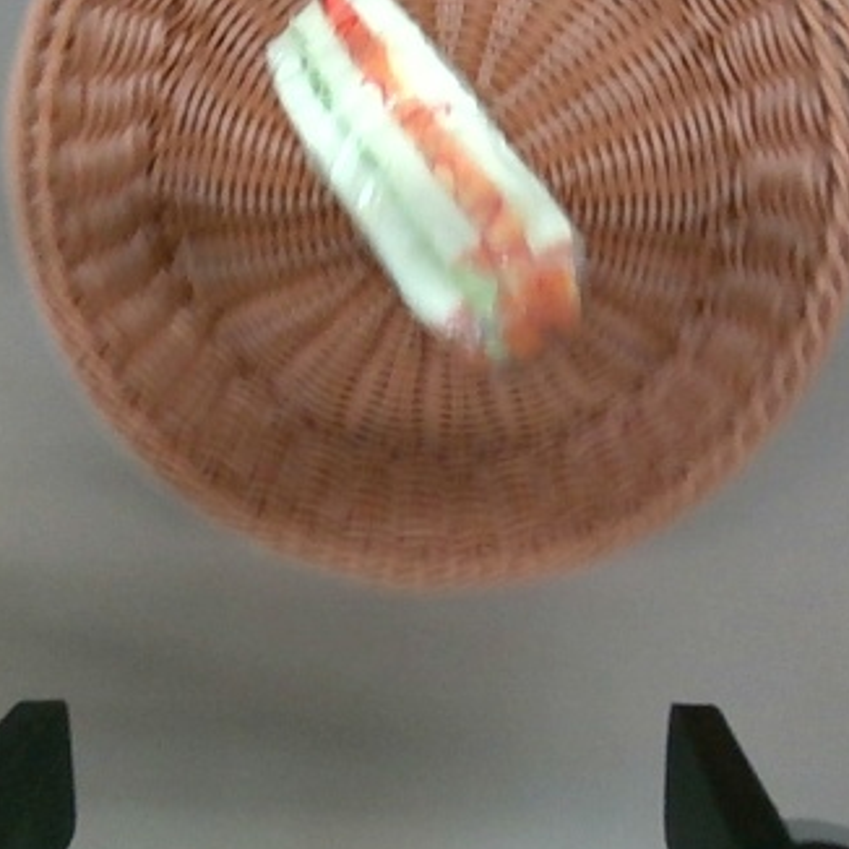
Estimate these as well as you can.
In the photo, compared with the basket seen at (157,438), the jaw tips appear lower.
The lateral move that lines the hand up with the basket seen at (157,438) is 97 millimeters left.
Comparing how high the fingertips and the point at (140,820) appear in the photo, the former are higher.
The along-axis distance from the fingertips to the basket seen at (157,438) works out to 217 millimeters.
